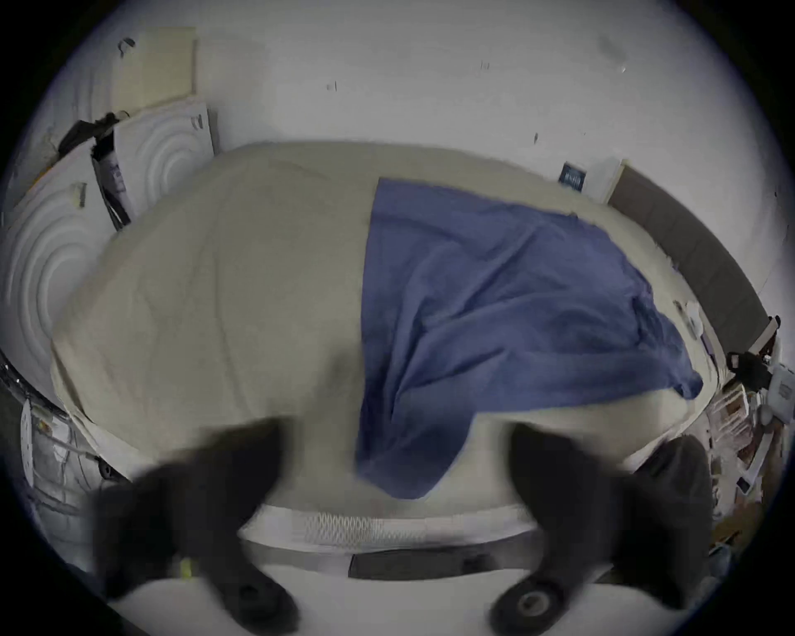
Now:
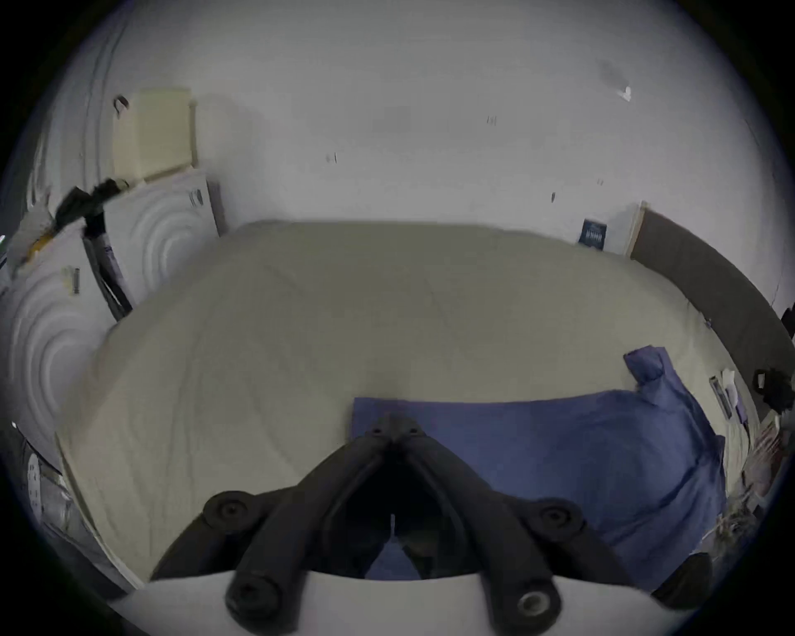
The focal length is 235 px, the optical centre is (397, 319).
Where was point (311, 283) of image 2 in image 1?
[322, 167]
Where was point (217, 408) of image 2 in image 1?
[248, 231]
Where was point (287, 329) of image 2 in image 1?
[307, 188]
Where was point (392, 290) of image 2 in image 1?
[391, 171]
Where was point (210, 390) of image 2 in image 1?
[239, 224]
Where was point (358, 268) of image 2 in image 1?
[361, 161]
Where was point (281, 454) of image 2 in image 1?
[311, 243]
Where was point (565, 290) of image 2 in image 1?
[533, 194]
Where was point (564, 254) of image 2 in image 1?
[538, 179]
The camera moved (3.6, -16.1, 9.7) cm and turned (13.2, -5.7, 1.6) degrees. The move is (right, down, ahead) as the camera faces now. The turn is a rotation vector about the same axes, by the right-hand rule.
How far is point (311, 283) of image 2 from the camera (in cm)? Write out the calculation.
In image 1: (322, 167)
Lens distortion: too large to triangulate
Depth by eye ≈ 43.8 cm
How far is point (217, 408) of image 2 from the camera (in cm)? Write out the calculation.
In image 1: (248, 231)
Lens distortion: too large to triangulate
Depth by eye ≈ 22.0 cm
